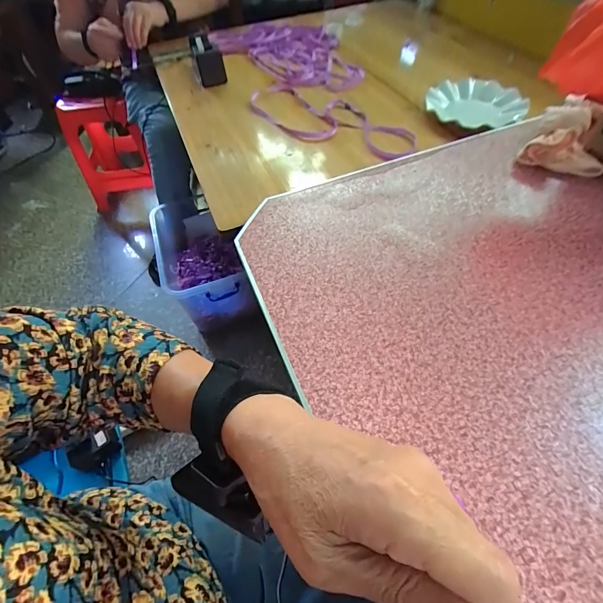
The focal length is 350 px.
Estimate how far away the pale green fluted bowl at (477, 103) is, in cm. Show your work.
Opposite edges: (424, 97), (528, 112)
Physical size: about 19.9 cm
Size in pixels = sqrt((528 - 424)^2 + (112 - 97)^2) = 105 px
Distance = focal length * physical size / size in pixels = 350 * 19.9 / 105 = 66.3 cm
